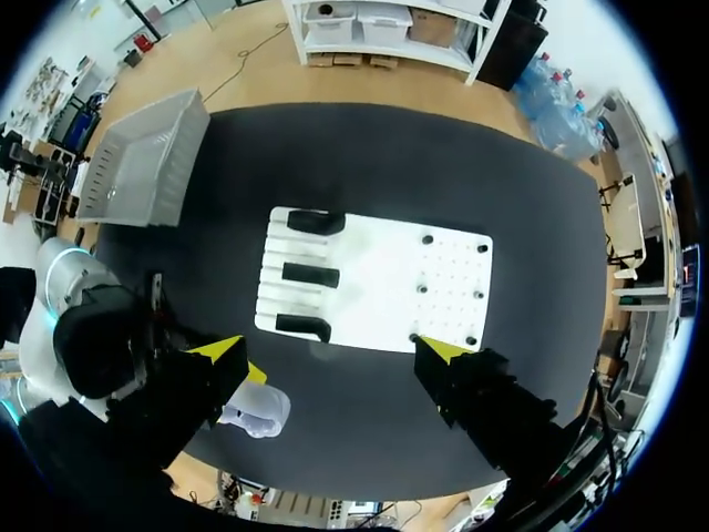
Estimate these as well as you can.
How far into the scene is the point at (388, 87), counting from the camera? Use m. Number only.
1.124
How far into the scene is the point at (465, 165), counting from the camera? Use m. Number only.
0.283
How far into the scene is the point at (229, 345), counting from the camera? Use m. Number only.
0.087
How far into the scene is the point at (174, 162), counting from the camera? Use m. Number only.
0.263
